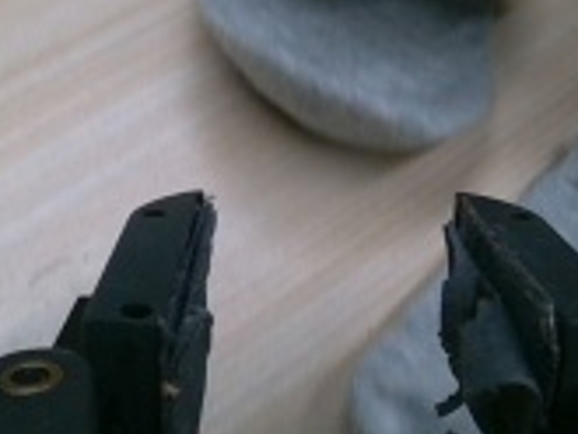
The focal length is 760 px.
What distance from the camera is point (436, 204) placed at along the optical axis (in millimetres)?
169

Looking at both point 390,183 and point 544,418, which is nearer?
point 544,418

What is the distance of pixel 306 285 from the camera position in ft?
0.498

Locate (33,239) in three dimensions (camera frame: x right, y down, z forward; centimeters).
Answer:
(-4.9, 0.4, 14.6)

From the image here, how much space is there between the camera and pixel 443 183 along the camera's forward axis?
0.567 ft

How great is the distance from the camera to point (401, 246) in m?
0.161

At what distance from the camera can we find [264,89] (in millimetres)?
168

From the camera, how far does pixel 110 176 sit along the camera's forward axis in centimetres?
15.6

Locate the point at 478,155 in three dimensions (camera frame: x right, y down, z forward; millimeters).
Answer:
(44, -14, 179)

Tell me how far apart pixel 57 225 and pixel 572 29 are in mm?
148

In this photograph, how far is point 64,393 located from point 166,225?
2.7 centimetres

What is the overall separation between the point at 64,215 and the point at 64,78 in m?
0.036

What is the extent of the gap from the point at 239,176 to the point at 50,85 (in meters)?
0.047

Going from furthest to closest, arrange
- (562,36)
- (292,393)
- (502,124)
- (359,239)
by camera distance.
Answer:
(562,36)
(502,124)
(359,239)
(292,393)

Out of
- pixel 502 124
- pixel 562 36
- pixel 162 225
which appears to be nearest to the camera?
pixel 162 225

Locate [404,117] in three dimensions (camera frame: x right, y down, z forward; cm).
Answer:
(2.5, -2.1, 16.5)

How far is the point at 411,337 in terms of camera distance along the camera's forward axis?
14.2cm

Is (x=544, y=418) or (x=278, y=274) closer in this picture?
(x=544, y=418)

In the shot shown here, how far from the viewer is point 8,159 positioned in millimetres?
154

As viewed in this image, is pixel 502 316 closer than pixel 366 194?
Yes

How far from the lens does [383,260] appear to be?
6.24 inches

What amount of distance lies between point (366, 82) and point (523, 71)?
54 millimetres

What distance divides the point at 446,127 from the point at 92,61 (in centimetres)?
8.1
